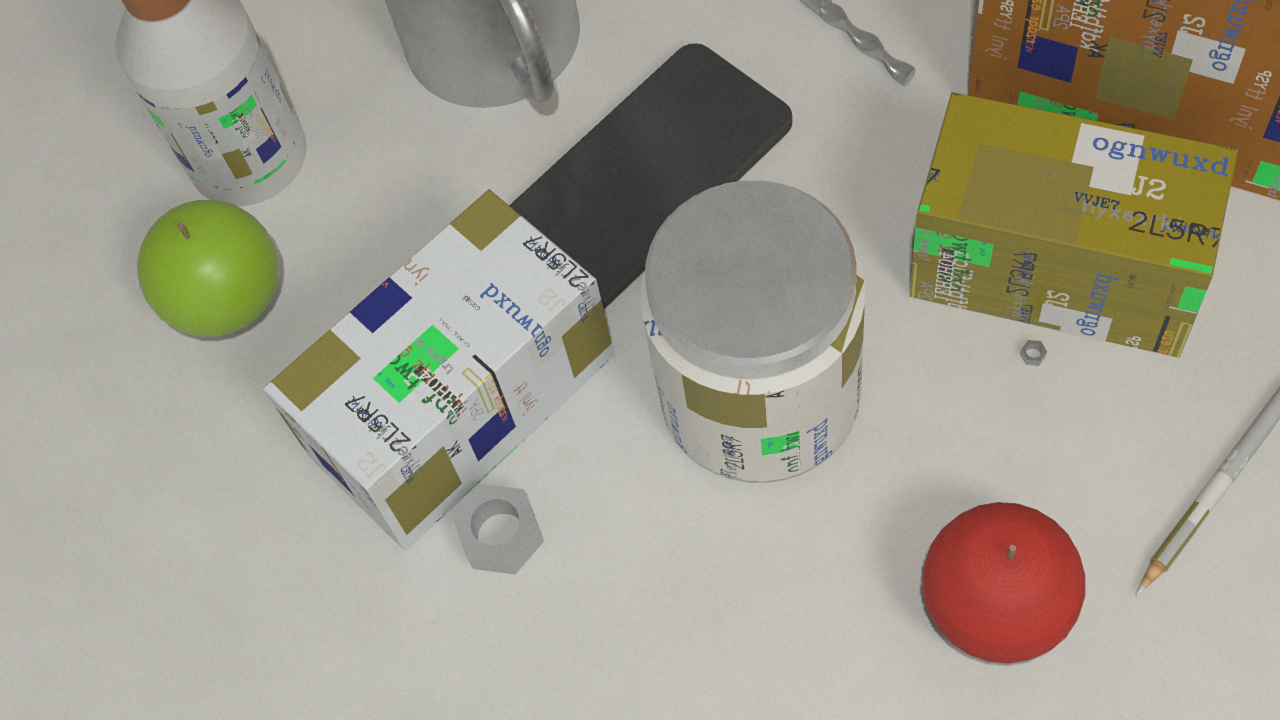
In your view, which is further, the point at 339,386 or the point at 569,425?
the point at 569,425

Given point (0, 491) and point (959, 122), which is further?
point (0, 491)

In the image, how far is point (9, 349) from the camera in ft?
2.64

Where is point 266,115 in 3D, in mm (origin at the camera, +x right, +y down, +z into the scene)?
(-169, -110, 787)

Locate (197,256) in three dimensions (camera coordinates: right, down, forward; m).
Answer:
(-0.191, -0.045, 0.752)

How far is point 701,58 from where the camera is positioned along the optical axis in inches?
32.66

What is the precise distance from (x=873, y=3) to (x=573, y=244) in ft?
0.64

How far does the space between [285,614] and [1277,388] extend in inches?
16.90

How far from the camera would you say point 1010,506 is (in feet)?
2.21

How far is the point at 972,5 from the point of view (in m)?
0.84

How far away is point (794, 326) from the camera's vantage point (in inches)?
25.39

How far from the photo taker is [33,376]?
79.7 cm

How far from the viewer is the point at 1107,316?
0.73m

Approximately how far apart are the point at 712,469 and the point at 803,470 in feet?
0.12

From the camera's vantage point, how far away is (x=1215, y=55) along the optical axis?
0.71 m

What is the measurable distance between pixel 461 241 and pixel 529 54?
3.70 inches

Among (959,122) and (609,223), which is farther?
(609,223)
